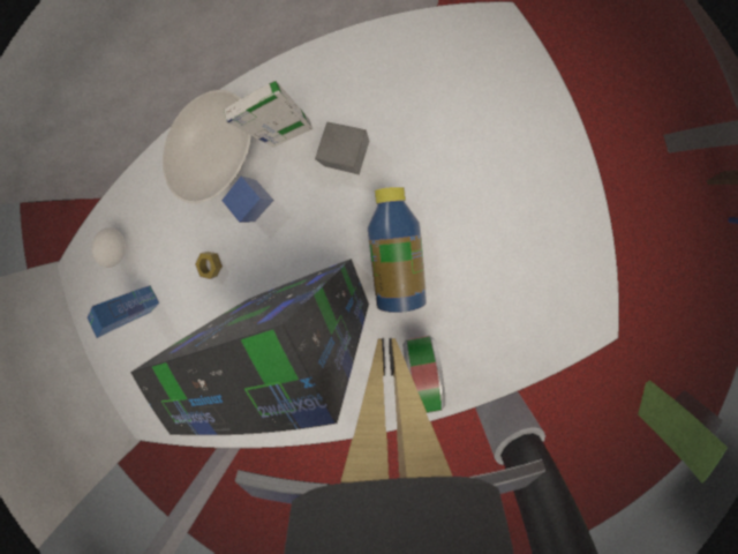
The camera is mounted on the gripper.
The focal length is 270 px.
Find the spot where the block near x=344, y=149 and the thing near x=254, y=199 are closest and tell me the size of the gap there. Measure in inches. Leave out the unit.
2.8
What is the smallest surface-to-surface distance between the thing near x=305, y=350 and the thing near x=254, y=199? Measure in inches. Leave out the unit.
3.3
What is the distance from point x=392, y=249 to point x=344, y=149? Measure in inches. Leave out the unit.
4.2
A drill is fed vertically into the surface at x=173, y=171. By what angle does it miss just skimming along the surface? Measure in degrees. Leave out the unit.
35
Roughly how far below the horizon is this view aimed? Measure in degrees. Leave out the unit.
77
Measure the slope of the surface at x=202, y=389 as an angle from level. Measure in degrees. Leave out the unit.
0
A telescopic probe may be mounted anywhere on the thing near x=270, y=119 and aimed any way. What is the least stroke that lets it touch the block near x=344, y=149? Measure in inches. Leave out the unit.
1.0
